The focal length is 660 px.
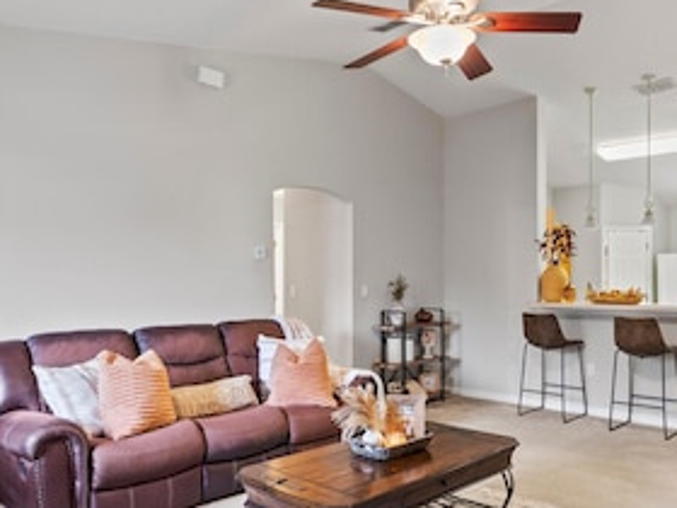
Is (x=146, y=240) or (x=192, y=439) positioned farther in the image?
(x=146, y=240)

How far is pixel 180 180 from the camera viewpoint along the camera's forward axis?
5062 millimetres

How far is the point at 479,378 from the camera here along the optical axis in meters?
6.44

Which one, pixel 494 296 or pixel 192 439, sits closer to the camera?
pixel 192 439

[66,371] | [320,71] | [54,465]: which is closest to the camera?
[54,465]

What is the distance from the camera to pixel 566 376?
5.73 meters

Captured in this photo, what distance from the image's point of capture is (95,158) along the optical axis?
186 inches

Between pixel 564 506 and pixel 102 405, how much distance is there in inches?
101

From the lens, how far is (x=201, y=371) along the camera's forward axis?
4.53m

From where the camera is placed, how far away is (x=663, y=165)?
7234 millimetres

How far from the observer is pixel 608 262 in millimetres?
8104

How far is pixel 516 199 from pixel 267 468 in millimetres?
4081

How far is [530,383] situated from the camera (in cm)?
602

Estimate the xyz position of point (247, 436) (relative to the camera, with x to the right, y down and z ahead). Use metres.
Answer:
(-0.49, 1.05, 3.84)

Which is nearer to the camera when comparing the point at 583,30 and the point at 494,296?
the point at 583,30

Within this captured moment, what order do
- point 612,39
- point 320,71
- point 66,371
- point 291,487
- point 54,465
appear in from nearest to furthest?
point 291,487 < point 54,465 < point 66,371 < point 612,39 < point 320,71

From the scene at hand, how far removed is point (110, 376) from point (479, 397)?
3734 millimetres

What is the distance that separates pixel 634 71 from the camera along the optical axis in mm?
5048

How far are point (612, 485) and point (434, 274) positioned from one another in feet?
11.1

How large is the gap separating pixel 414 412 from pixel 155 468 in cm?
144

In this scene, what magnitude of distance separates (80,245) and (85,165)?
0.52m

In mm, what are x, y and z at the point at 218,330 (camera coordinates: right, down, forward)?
(-804, 549, 4827)

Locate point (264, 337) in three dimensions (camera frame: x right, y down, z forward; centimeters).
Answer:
(-49, 61, 486)
